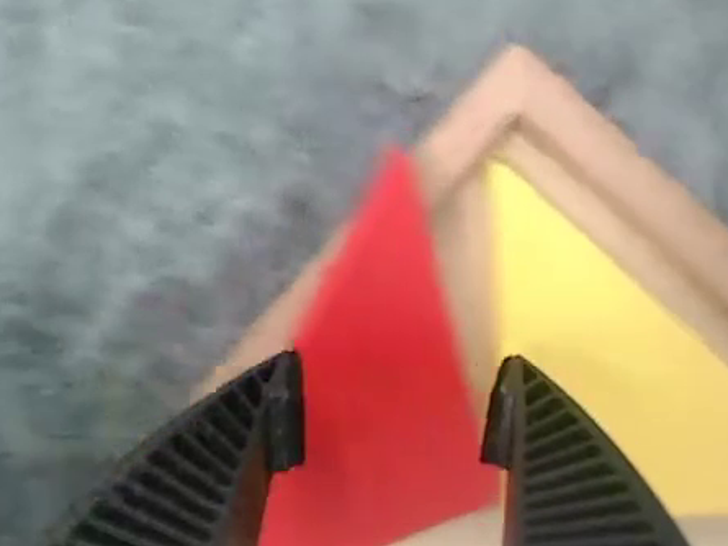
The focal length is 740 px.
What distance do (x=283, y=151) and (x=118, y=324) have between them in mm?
51

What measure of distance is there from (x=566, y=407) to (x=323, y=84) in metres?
0.08

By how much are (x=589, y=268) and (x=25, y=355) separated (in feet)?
0.39

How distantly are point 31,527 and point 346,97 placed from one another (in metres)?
0.11

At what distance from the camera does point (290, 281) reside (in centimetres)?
15.6

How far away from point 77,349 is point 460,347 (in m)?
0.08

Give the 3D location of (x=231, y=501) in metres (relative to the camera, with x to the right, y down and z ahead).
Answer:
(-0.017, 0.029, 0.095)

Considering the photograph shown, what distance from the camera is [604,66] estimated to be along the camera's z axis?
0.503 feet

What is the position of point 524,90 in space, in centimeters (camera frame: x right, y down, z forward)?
(3.1, -3.5, 14.3)

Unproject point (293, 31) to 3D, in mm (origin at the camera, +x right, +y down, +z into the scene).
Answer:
(-15, -50, 154)

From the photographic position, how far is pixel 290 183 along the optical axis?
15.5 cm

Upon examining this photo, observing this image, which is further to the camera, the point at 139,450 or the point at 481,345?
the point at 481,345

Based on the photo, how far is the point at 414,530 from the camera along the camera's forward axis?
15.0cm

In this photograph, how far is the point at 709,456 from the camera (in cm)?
14.6

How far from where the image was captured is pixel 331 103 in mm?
154

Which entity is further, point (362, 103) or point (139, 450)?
point (362, 103)

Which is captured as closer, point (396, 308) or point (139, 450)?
point (139, 450)

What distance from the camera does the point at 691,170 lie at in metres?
0.15

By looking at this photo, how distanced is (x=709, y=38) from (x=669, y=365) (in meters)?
0.07

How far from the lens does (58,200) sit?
15.6cm

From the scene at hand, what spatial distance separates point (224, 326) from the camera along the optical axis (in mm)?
156
